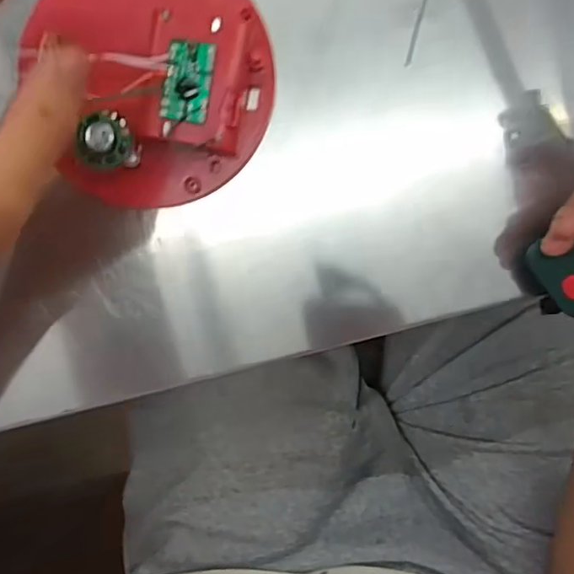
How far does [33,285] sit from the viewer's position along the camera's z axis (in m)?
0.331

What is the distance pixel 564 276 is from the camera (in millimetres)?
254

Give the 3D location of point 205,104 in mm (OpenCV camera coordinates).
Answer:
(-37, -83, 256)

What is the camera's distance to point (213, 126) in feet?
0.849

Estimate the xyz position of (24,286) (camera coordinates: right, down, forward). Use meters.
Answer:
(-0.153, 0.000, 0.327)

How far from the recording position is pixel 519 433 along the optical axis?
408mm

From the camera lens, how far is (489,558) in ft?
1.326

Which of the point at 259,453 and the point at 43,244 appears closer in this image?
the point at 43,244

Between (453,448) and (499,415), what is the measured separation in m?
0.044

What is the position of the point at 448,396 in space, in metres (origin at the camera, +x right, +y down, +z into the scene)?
(0.128, 0.087, 0.439)

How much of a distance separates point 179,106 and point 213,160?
31mm

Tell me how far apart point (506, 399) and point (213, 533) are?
238 mm

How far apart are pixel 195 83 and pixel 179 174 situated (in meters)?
0.044

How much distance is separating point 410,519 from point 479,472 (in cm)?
6.5

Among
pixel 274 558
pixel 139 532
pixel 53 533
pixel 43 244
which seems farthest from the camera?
pixel 53 533

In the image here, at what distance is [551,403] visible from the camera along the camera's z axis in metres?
0.399

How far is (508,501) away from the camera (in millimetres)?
407

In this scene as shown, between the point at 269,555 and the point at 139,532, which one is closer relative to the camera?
the point at 269,555

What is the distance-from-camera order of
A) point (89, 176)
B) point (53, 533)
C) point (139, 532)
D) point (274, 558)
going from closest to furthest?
point (89, 176)
point (274, 558)
point (139, 532)
point (53, 533)

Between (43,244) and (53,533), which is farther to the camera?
(53,533)

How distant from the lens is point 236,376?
0.411 meters

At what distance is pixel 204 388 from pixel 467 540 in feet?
0.737

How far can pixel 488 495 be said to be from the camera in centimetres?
41.2
